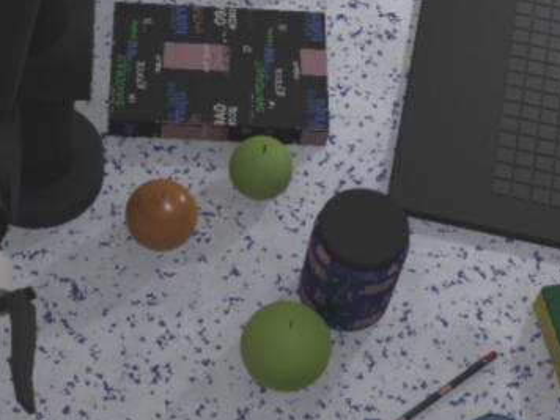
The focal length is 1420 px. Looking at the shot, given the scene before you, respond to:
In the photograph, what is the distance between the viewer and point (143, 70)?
138.1 cm

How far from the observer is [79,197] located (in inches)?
50.74

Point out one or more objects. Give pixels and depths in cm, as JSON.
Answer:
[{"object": "jar", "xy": [354, 258], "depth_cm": 118.4}, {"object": "book", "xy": [217, 74], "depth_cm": 138.8}]

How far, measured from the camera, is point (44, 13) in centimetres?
107.8

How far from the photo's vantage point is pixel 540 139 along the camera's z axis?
140.8 cm

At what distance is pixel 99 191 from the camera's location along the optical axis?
4.349ft

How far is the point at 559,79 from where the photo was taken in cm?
145.0

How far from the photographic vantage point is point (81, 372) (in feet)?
4.041
